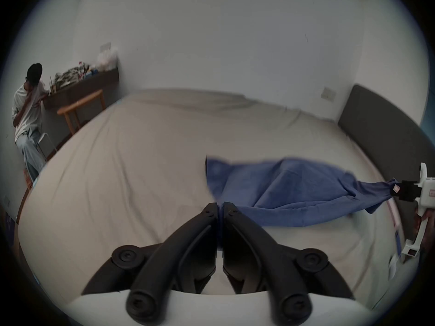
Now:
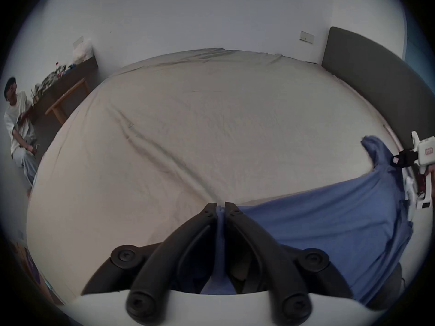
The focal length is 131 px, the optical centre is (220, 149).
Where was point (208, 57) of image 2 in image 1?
[225, 109]
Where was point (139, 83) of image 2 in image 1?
[149, 131]
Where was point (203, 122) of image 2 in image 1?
hidden
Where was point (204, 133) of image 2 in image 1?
hidden
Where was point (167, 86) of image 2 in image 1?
[173, 152]
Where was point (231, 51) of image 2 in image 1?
[250, 101]
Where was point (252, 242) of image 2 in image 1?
on the gripper
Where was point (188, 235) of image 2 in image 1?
on the gripper
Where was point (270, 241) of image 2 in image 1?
on the gripper
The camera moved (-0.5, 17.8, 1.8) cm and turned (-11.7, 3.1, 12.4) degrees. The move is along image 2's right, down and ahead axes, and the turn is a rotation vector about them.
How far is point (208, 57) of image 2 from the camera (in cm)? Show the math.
In image 1: (225, 109)
Lens distortion: too large to triangulate
Estimated depth ≈ 67.0 cm
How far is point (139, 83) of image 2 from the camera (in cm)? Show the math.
In image 1: (149, 131)
Lens distortion: too large to triangulate
Estimated depth ≈ 45.4 cm
